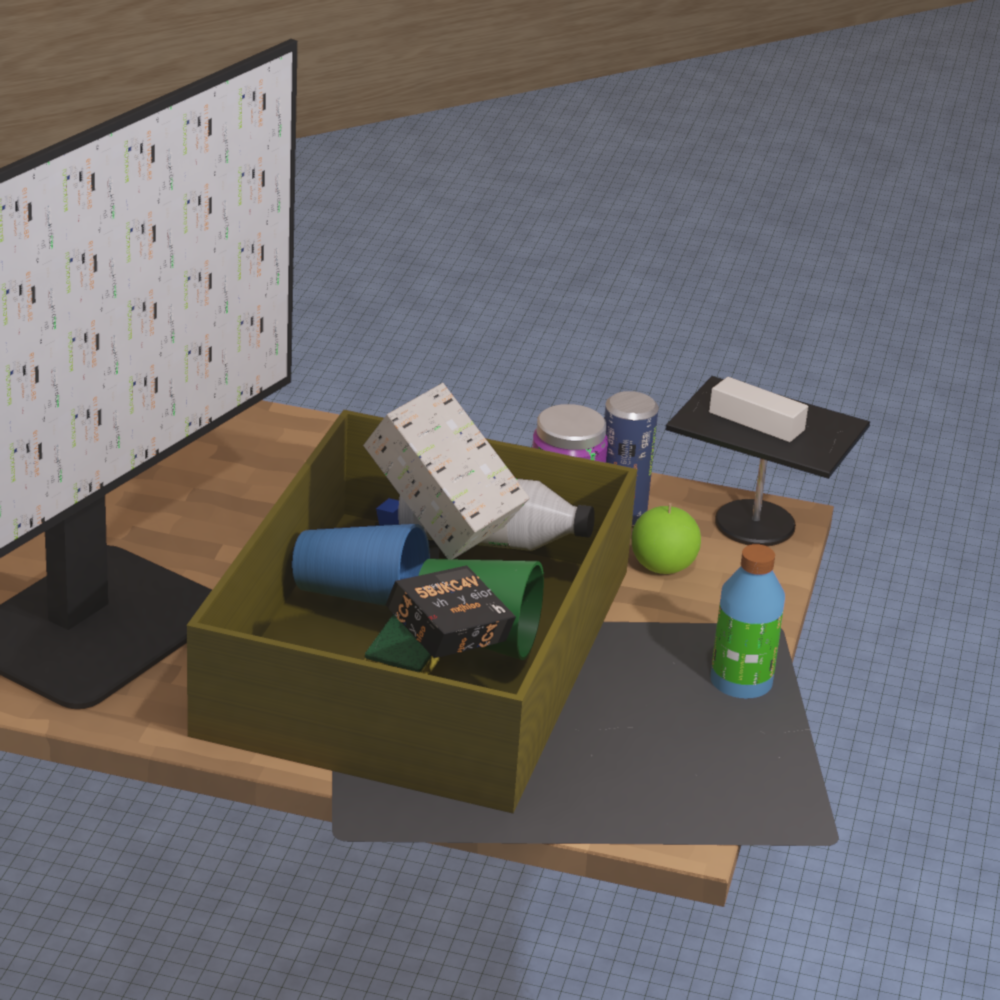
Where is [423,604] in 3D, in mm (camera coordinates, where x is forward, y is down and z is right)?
(2190, 91, -67)

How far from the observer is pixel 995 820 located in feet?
10.678

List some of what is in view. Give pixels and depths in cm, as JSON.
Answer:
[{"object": "cup", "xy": [359, 560], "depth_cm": 232.4}, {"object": "block", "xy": [758, 409], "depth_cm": 247.6}]

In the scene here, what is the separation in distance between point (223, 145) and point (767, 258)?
2.484 m

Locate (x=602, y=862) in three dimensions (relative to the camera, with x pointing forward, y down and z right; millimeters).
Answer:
(2116, 306, 86)

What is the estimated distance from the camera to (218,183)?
2.263 metres

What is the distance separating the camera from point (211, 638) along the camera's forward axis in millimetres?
2150

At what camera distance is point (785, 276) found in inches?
179.46

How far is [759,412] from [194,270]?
0.582 metres

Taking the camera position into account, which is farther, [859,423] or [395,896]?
[395,896]

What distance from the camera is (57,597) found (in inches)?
91.04

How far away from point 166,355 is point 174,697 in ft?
1.020

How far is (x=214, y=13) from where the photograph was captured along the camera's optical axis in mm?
4703

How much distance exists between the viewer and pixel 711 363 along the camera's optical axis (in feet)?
13.979

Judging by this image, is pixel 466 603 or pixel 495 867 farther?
pixel 495 867

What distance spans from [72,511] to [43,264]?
0.258 m

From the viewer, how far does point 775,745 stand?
2255 mm

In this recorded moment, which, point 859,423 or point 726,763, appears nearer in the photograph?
point 726,763
